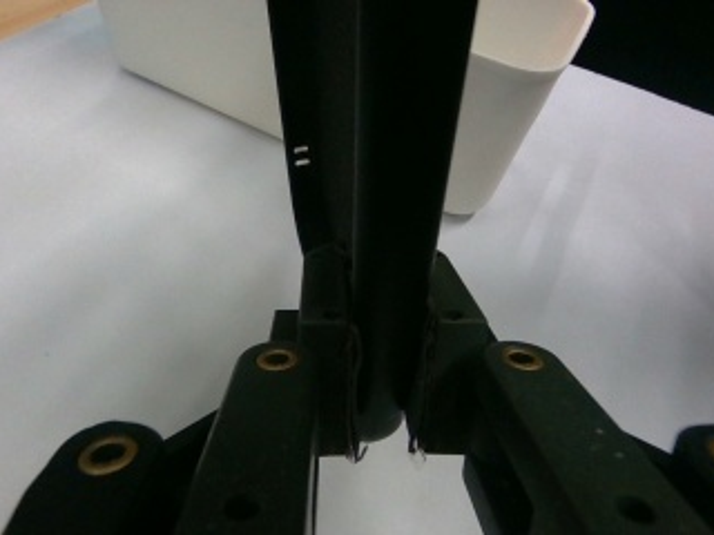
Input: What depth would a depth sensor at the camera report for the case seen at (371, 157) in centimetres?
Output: roughly 6.0 cm
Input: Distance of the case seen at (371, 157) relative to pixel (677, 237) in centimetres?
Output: roughly 29.8 cm
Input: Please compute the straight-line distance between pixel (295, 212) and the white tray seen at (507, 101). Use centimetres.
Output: roughly 12.7 cm
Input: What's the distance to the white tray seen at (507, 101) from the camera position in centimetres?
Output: roughly 21.4 cm
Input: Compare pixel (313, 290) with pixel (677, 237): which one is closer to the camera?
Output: pixel (313, 290)
